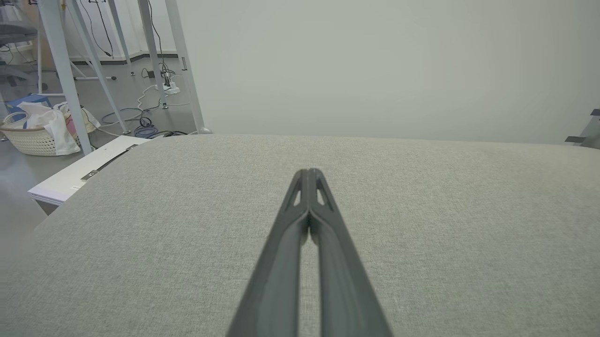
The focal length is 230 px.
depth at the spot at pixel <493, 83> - 582 mm
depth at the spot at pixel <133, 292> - 204 mm
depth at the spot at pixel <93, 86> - 1978 mm
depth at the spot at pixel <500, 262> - 226 mm
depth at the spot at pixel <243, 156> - 387 mm
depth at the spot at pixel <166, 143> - 443 mm
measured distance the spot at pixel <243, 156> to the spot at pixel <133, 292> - 232 mm
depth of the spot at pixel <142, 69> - 2349 mm
